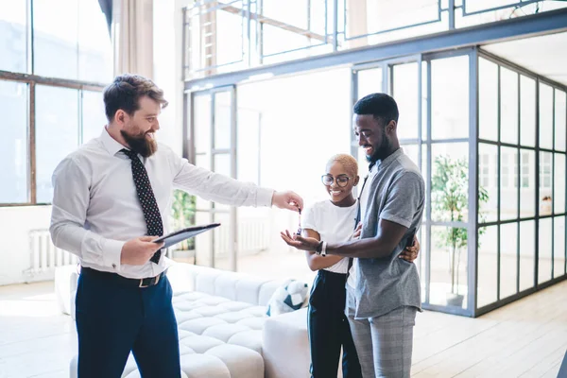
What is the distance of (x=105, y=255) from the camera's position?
5.06 feet

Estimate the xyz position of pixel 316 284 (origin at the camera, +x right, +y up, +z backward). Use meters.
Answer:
(0.13, -0.40, -2.14)

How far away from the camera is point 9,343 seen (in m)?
4.04

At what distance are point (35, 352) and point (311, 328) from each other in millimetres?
2639

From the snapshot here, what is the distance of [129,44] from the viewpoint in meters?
6.83

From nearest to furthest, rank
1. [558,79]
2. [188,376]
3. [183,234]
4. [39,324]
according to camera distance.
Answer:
[183,234]
[188,376]
[39,324]
[558,79]

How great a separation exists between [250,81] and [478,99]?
2779 mm

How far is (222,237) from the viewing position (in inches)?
335

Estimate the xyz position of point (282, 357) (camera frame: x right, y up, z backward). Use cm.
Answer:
(-1, -90, -277)

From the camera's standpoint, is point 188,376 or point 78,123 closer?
point 188,376

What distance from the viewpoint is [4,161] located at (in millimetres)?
6496

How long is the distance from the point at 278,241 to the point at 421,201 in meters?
8.07

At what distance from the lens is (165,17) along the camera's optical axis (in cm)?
713

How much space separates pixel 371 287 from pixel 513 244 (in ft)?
14.6

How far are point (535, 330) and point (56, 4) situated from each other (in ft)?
22.2

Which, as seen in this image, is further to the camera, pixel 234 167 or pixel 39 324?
pixel 234 167

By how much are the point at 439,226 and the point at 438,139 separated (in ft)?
2.74

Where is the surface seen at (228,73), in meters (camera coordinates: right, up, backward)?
(-0.70, 1.47, -6.60)

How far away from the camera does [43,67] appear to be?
6738 millimetres

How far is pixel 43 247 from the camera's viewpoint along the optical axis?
21.3ft

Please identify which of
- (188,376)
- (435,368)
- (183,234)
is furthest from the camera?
(435,368)

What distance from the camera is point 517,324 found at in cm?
459
